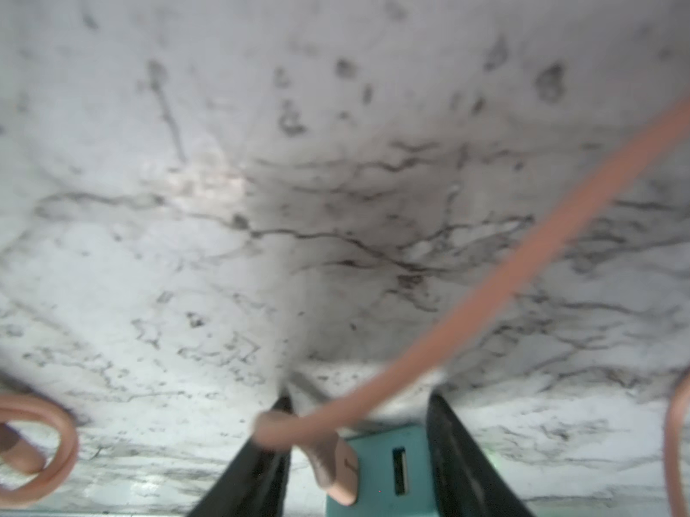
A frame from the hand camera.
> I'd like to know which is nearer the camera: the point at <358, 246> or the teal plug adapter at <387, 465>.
The point at <358, 246>
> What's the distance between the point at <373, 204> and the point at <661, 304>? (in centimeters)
Around 7.4 cm
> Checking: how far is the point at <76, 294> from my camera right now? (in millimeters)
Around 68 mm
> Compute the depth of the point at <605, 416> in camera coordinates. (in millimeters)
Around 99 mm
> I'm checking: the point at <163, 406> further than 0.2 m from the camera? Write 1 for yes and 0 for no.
0
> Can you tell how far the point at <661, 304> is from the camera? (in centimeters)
Around 6.5 cm
